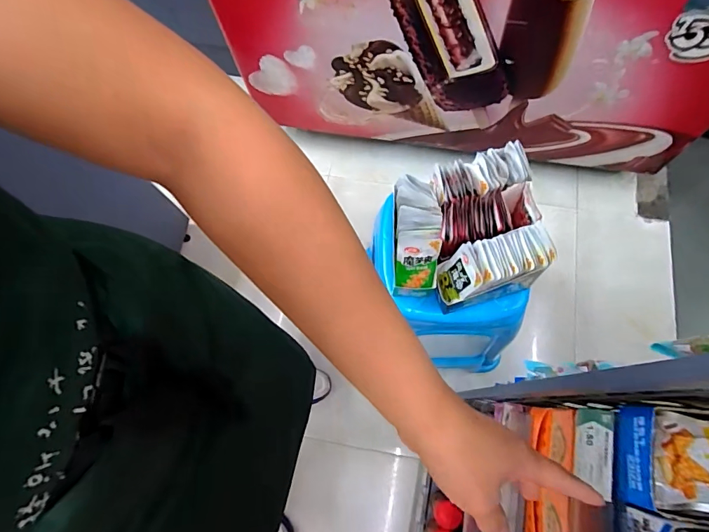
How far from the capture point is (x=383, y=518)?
1.092 m

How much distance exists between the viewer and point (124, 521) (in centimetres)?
40.7

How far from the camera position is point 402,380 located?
25.0cm

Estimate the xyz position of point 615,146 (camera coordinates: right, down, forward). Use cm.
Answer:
(72.2, -33.0, 113.1)

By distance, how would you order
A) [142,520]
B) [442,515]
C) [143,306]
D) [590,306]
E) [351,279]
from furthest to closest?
1. [590,306]
2. [442,515]
3. [142,520]
4. [143,306]
5. [351,279]

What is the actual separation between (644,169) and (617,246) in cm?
23.4

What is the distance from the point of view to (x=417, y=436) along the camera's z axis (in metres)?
0.258

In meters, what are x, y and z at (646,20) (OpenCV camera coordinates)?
(0.566, -0.475, 0.790)

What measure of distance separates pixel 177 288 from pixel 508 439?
35.7 cm

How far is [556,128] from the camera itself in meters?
1.117

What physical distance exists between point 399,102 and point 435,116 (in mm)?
110

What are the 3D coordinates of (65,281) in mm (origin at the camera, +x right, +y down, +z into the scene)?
(-197, 10, 291)

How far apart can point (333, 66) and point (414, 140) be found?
34.9 centimetres

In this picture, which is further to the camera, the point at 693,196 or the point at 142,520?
the point at 693,196

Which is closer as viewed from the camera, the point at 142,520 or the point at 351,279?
the point at 351,279

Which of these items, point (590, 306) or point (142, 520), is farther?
point (590, 306)

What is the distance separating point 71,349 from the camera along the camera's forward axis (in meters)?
0.278

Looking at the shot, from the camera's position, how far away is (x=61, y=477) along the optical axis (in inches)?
11.00

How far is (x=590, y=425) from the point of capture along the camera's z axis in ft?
1.235

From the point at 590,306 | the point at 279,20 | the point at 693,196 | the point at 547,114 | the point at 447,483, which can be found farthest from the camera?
the point at 693,196

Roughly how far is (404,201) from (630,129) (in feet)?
2.581

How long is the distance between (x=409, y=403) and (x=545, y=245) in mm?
491

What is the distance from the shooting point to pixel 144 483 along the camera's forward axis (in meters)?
0.398
